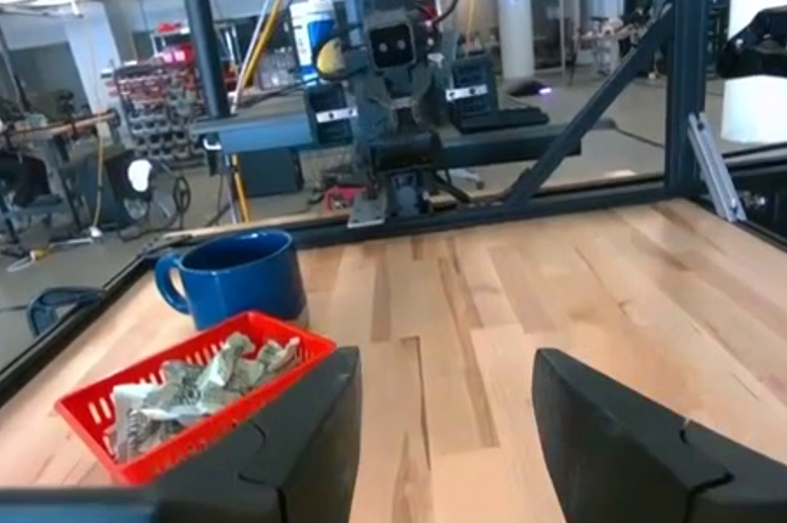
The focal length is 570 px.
Q: Left or right of the claw is the dark blue mug?
A: Left
Q: Left or right of the claw is the red basket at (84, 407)?
A: Left
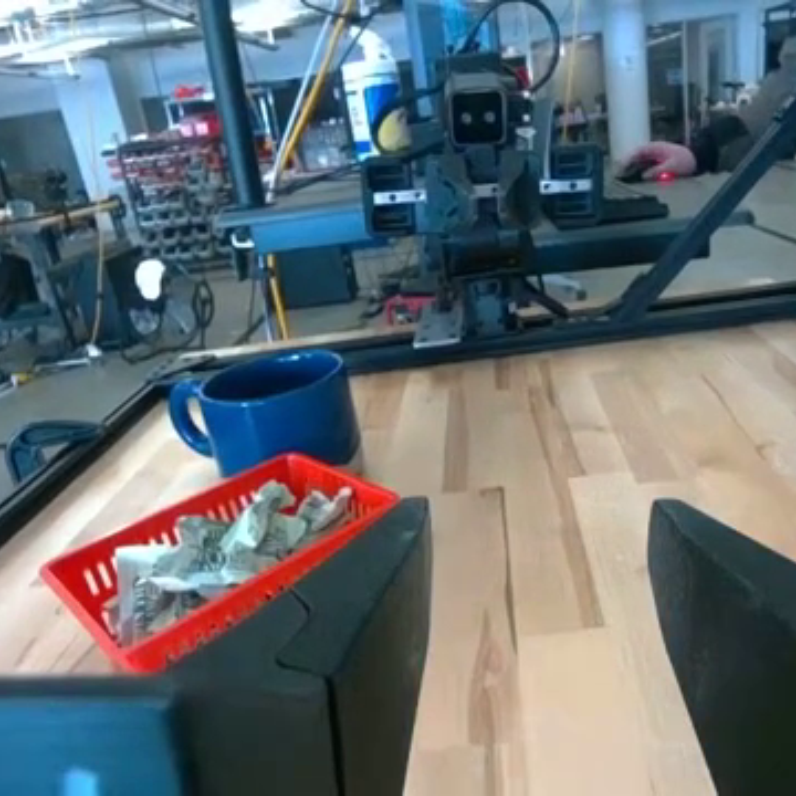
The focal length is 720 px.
Q: Left or right of the claw is the red basket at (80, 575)?
A: Left
Q: Left or right of the claw is the dark blue mug?
A: Left
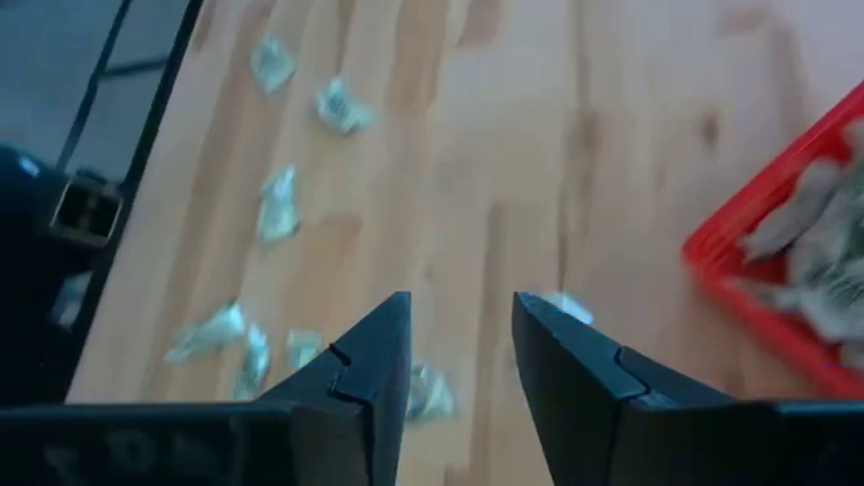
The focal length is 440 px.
Q: Left or right of the claw is the red basket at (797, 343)?
A: Right
